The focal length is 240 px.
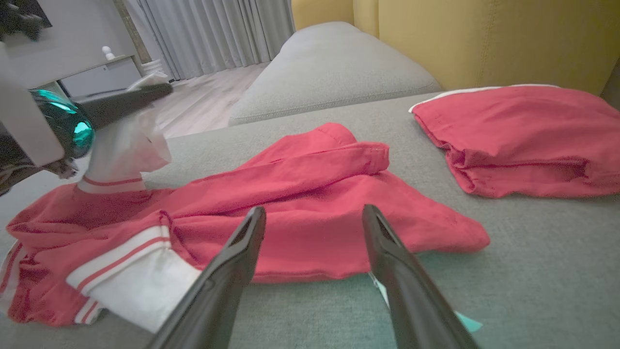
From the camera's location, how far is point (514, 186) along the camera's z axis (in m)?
0.177

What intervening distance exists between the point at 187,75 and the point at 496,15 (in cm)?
401.4

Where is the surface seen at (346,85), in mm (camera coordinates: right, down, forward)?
(85, -261, 570)

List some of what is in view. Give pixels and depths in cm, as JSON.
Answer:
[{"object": "hem", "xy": [314, 214], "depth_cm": 15.2}]

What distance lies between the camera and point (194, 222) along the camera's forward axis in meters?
0.173

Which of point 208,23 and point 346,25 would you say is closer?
point 346,25

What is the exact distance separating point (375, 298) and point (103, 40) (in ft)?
11.926

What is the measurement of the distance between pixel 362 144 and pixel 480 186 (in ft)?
0.317

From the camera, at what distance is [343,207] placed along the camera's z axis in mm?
161

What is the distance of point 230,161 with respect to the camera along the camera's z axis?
0.289 metres

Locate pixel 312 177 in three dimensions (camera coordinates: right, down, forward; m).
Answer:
(0.001, -0.013, 0.192)

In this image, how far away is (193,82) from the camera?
3.163 metres

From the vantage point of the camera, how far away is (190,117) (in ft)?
6.156

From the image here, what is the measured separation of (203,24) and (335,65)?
134.49 inches

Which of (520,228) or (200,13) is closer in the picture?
(520,228)

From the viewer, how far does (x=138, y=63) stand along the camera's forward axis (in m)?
2.505

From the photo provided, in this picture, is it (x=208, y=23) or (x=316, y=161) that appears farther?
(x=208, y=23)

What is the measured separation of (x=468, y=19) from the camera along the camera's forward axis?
0.460 m
